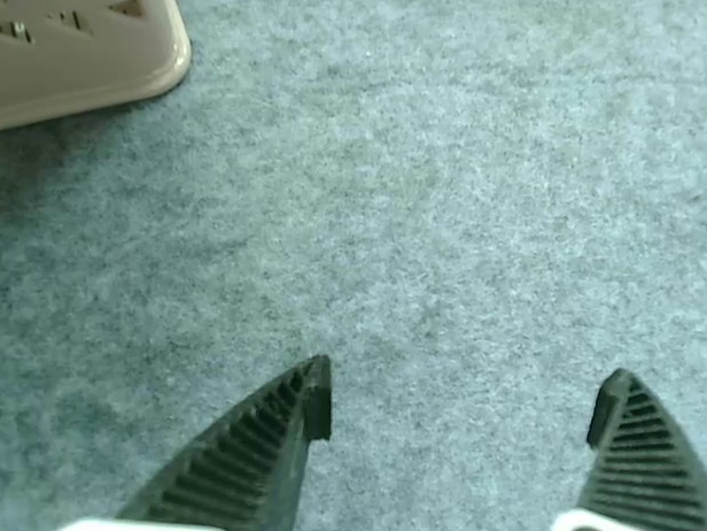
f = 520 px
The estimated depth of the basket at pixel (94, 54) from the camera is 16.9 centimeters.
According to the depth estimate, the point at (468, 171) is 18.3 centimeters from the camera.
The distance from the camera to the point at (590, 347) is 17.0 centimeters.
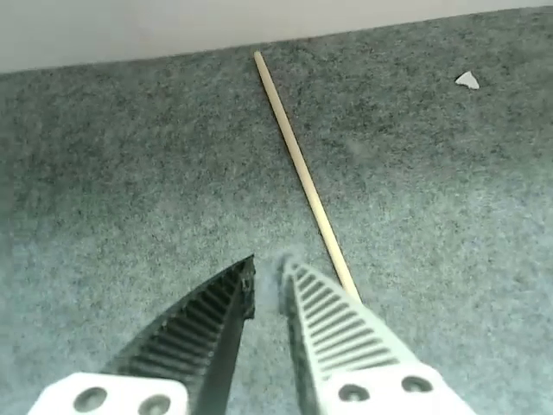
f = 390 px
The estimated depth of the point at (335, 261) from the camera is 13.6 centimeters.
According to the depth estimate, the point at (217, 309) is 10.7 centimeters from the camera.
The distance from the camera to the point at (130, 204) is 15.0 centimeters.
